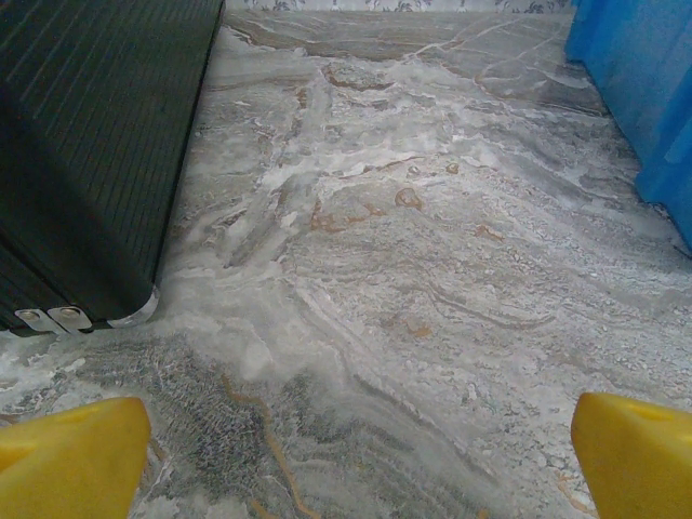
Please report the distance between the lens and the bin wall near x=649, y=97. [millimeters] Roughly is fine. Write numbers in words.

Two hundred fourteen millimetres

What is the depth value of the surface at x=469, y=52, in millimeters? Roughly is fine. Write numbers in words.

Three hundred seven millimetres

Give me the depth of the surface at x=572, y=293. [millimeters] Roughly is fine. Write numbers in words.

One hundred seventy-nine millimetres

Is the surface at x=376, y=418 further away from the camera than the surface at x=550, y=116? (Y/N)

N

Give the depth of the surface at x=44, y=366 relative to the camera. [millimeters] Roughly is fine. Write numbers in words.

One hundred sixty-nine millimetres

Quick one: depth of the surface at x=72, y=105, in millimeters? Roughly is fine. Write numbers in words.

One hundred twenty-three millimetres

